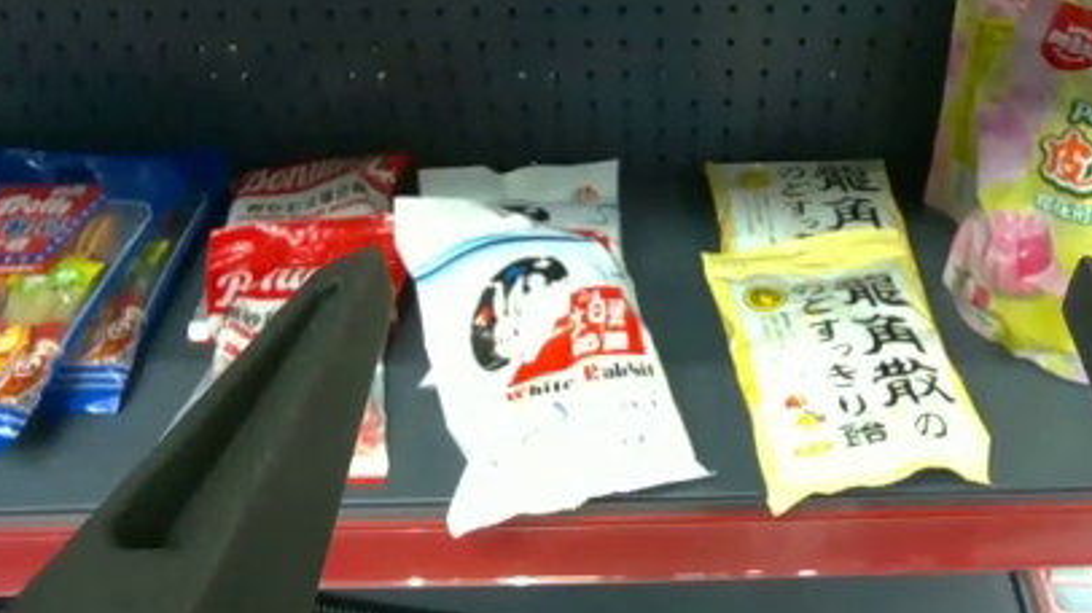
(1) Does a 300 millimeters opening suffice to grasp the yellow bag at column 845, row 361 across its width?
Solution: yep
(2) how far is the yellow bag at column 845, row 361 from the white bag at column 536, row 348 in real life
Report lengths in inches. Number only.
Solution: 6.6
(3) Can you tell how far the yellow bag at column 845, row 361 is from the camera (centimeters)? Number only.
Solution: 48.6
